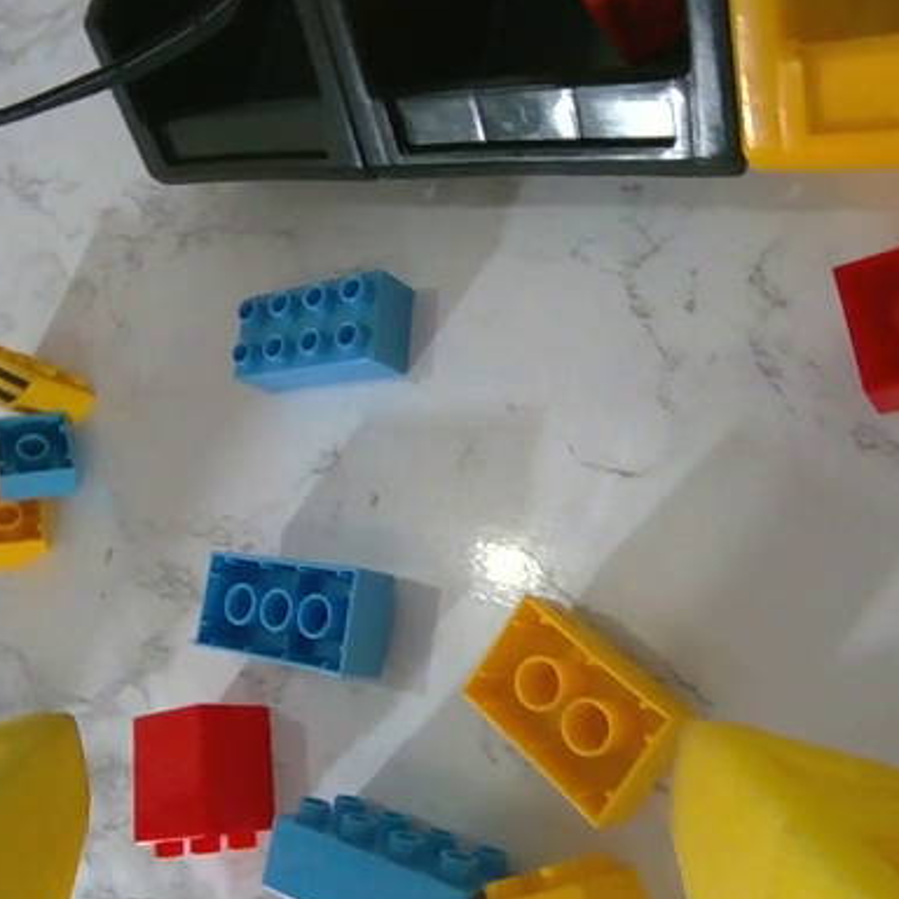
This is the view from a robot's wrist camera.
Turned a quarter turn clockwise, would the yellow brick near (x=574, y=708) sit above the small red brick near (x=204, y=773) in the picture?
no

If a bug swapped left and right in a detector, which object would it wrongly call the left one, the blue eight-stud brick near (x=321, y=328) or the yellow brick near (x=574, y=708)?
the yellow brick

